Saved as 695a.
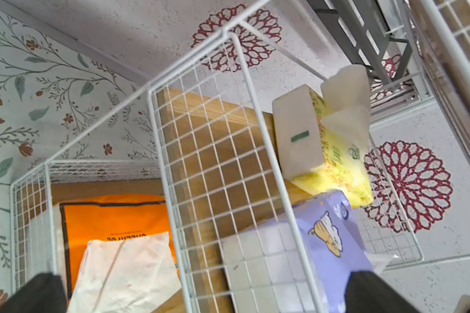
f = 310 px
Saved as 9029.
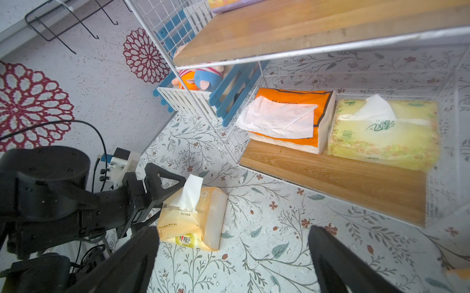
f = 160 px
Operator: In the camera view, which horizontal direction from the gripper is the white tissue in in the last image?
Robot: Right
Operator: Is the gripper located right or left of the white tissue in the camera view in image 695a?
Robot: Right
